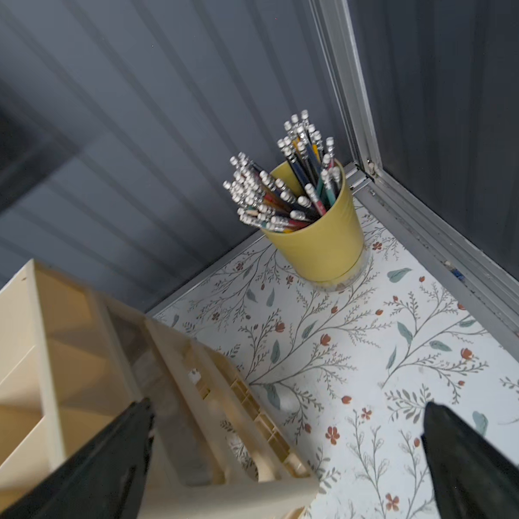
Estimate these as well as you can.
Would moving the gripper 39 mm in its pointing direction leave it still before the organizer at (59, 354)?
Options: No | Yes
Yes
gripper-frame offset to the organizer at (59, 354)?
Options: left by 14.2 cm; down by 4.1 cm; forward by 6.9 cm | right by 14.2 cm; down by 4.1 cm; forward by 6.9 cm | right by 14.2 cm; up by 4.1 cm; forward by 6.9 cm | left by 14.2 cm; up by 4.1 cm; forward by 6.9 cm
left by 14.2 cm; down by 4.1 cm; forward by 6.9 cm
